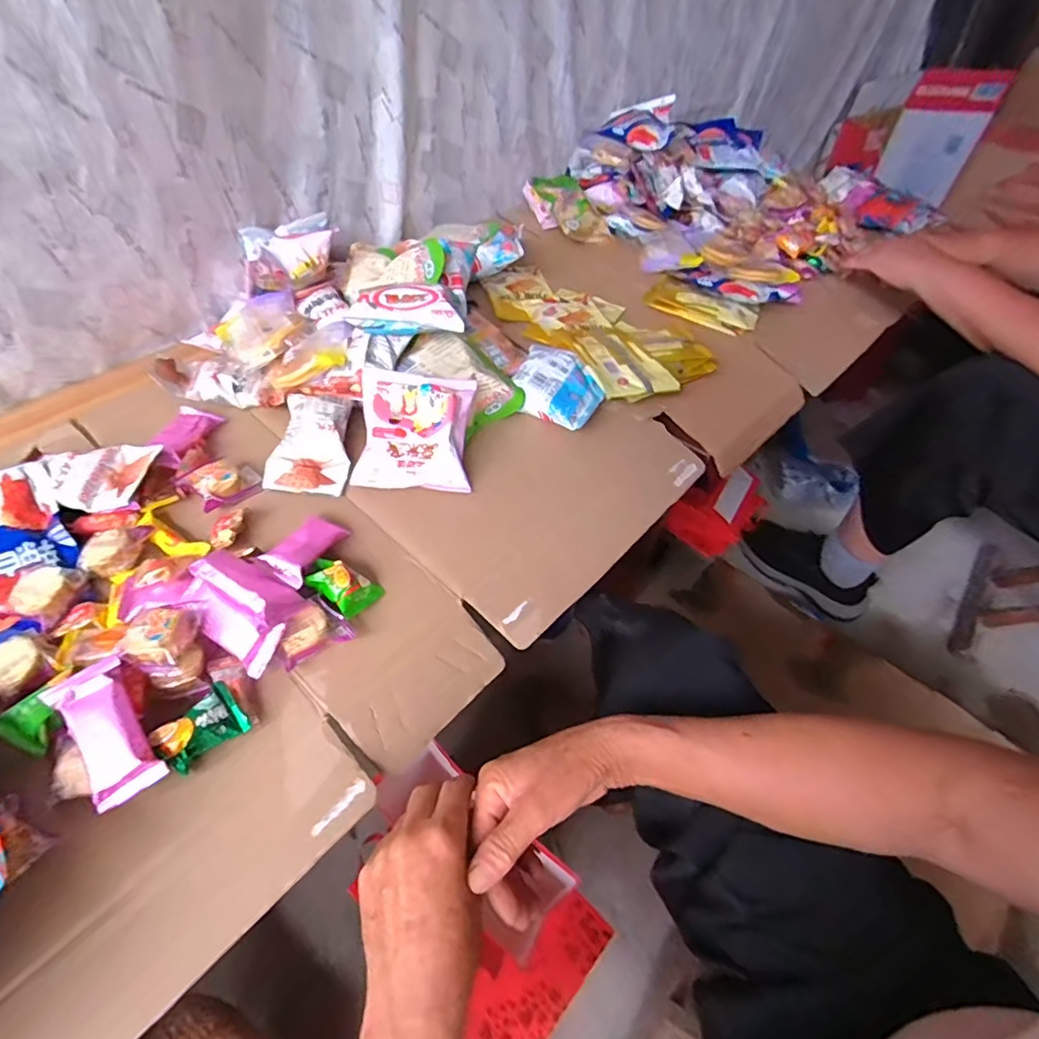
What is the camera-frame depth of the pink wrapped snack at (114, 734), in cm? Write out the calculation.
Edge pixels: (79, 672), (136, 795)
True size parallel to the image plane ≈ 9.0 cm
Size in pixels = √((136 − 79)² + (795 − 672)²) = 136 px
Focal length ≈ 540 px
Distance from the camera = focal length × true size / size in pixels = 540 × 9.0 / 136 = 35.7 cm
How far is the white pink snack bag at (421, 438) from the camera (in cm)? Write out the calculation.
Edge pixels: (350, 483), (470, 484)
True size parallel to the image plane ≈ 12.6 cm
Size in pixels = √((470 − 350)² + (484 − 483)²) = 120 px
Distance from the camera = focal length × true size / size in pixels = 540 × 12.6 / 120 = 56.7 cm
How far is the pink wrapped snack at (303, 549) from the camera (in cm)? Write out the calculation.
Edge pixels: (333, 522), (281, 580)
True size parallel to the image plane ≈ 6.8 cm
Size in pixels = √((333 − 281)² + (580 − 522)²) = 78 px
Distance from the camera = focal length × true size / size in pixels = 540 × 6.8 / 78 = 47.1 cm
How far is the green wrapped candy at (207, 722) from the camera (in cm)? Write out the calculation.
Edge pixels: (163, 761), (238, 701)
True size parallel to the image plane ≈ 6.8 cm
Size in pixels = √((238 − 163)² + (761 − 701)²) = 96 px
Distance from the camera = focal length × true size / size in pixels = 540 × 6.8 / 96 = 38.2 cm
